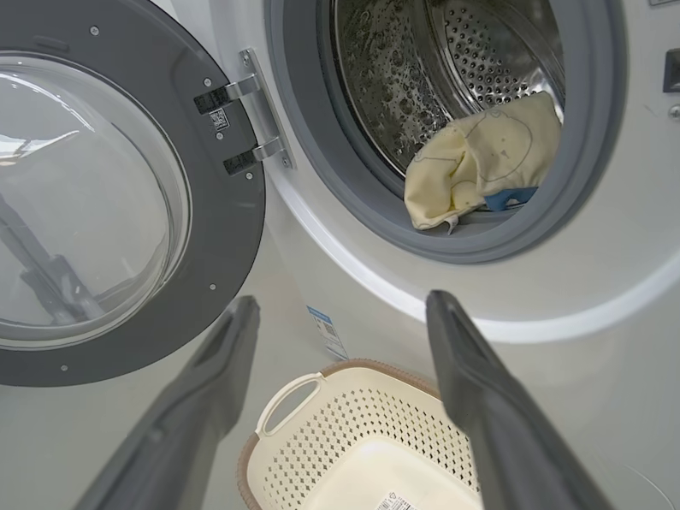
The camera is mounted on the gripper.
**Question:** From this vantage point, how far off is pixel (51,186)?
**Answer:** Approx. 39.1 centimeters

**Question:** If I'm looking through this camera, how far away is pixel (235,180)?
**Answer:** Approx. 48.1 centimeters

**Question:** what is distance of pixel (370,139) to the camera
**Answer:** Approx. 49.8 centimeters

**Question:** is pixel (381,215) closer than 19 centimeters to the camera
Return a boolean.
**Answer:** False

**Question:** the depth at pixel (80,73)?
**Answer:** Approx. 37.5 centimeters

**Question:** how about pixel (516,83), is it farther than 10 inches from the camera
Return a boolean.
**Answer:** True

